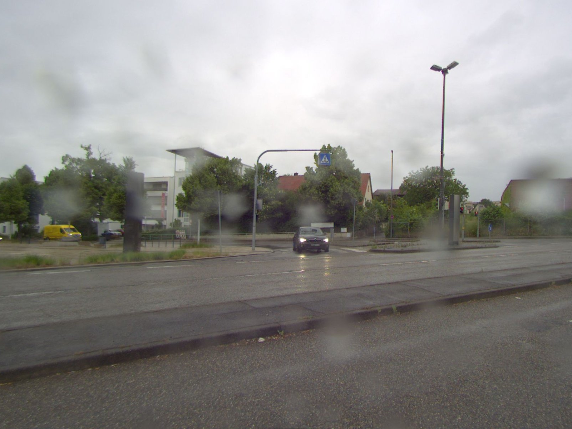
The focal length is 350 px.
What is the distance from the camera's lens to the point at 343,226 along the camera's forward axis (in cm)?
4453

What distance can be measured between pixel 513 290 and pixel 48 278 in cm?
1053

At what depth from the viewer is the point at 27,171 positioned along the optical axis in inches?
2709

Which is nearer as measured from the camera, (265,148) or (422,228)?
(265,148)

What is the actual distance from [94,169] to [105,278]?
185 ft

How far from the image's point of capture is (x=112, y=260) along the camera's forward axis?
12.6 metres

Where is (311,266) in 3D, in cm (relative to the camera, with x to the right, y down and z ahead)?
(81, 154, 1091)

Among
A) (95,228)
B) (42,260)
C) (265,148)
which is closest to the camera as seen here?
(42,260)

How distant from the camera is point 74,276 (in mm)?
8721

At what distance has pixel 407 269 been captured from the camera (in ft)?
32.7

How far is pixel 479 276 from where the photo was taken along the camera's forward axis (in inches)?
314

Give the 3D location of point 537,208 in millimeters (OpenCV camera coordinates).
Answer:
(28172, -605, 38354)

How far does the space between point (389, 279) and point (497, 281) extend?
2.34 metres

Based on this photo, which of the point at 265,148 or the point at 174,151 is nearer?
the point at 265,148

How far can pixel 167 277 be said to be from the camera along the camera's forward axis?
8.69 meters

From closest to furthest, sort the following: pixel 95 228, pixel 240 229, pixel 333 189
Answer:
pixel 333 189
pixel 240 229
pixel 95 228

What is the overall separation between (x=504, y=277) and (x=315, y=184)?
34.9 metres

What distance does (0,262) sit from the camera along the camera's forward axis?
34.7 feet

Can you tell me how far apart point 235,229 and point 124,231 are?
27.7m

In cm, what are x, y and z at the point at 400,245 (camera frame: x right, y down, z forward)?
(573, 150, 1735)

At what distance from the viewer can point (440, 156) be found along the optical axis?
20.2m

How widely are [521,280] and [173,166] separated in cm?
6911
